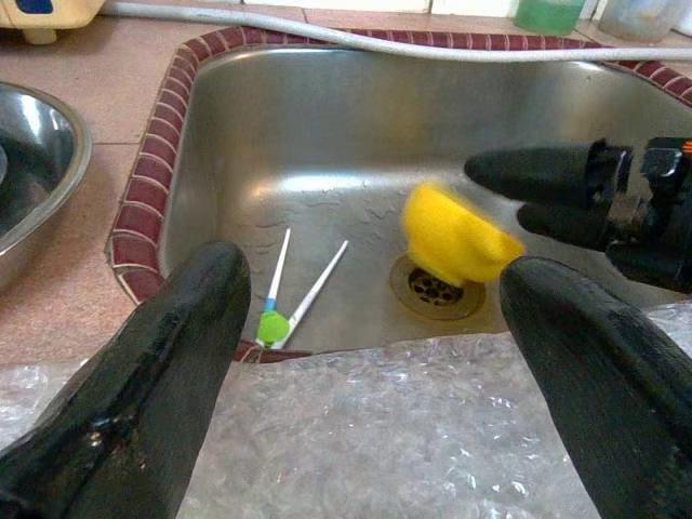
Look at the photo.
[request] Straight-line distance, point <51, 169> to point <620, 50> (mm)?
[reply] 450
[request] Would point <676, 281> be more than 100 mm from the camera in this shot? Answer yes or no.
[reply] yes
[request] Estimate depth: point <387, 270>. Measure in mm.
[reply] 396
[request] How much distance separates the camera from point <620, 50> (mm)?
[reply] 389
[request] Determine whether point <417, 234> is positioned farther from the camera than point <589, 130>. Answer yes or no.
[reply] no
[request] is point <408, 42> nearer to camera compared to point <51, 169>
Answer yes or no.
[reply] no
